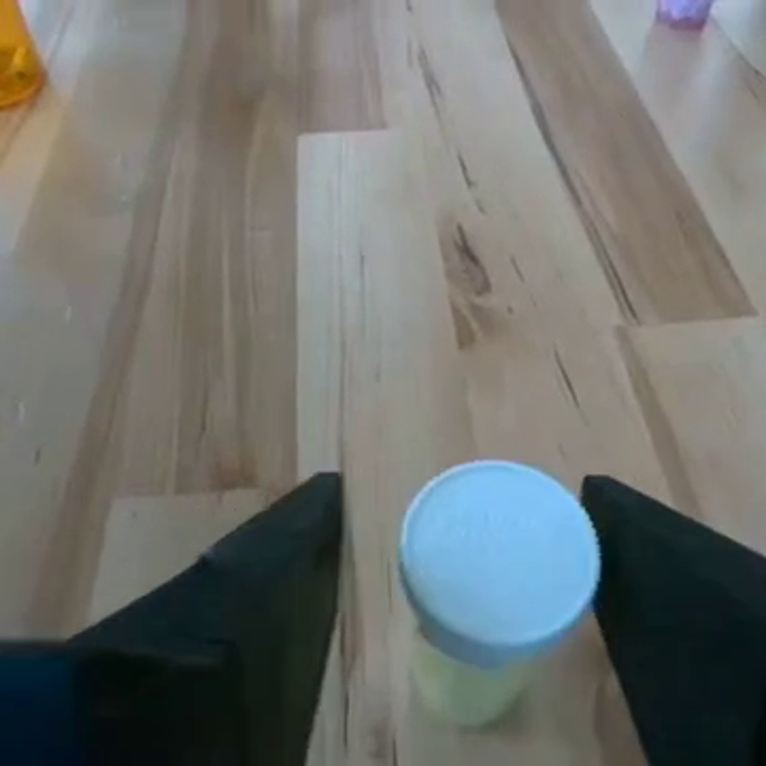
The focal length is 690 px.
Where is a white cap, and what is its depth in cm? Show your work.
Pixel: (498, 554)
Edges: (474, 461), (523, 658)
Size in pixels = sqrt((523 - 474)^2 + (658 - 461)^2) = 203 px
True size: about 2.7 cm
Depth = focal length * true size / size in pixels = 690 * 2.7 / 203 = 9.2 cm
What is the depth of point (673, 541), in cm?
8.1
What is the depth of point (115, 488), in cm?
16.5
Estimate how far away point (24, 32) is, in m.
0.258
